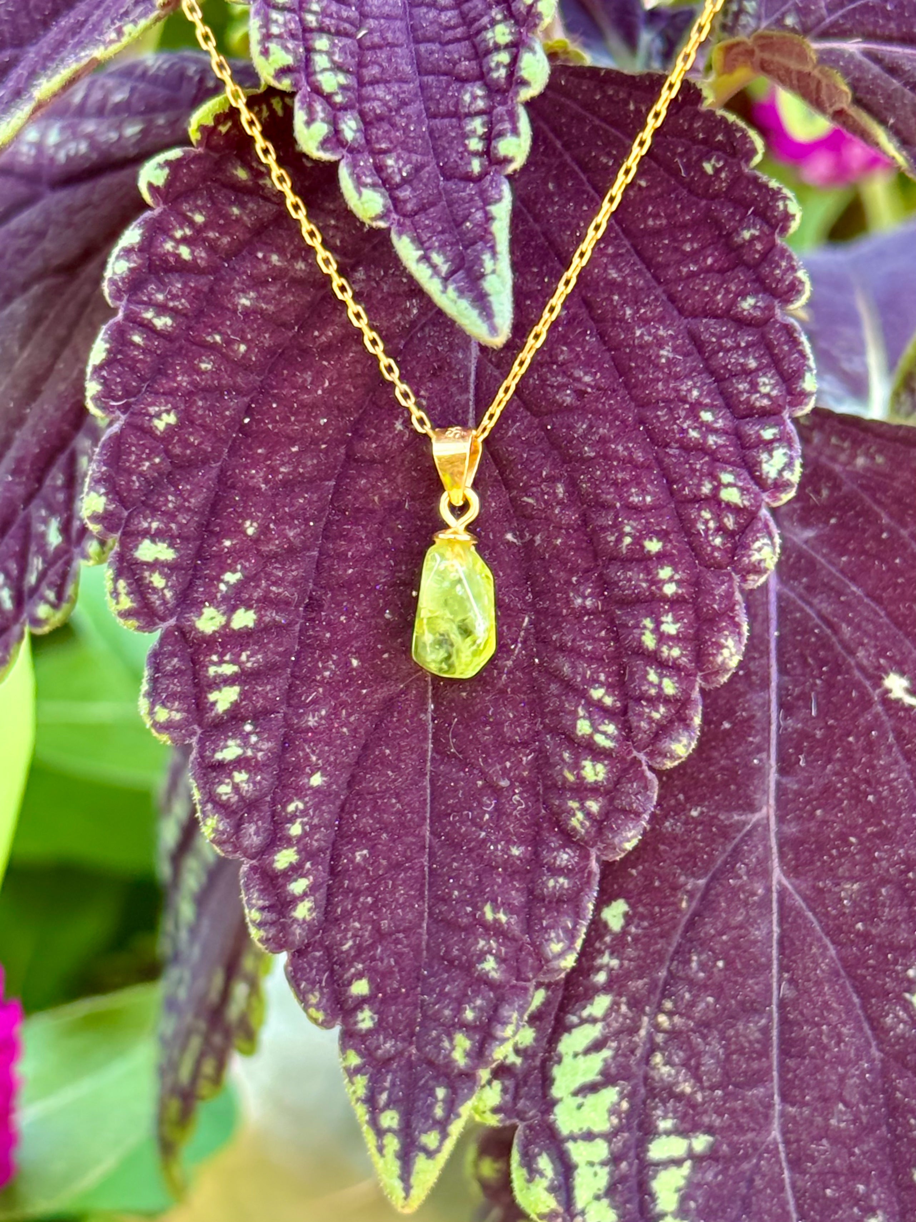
**How big is the pendant along its longest side, in centimetres?**
2.2

**the pendant, width
Report lengths in centimetres.**
0.6

**Depth estimate for the pendant, please. Report lengths in centimetres.**
15.6

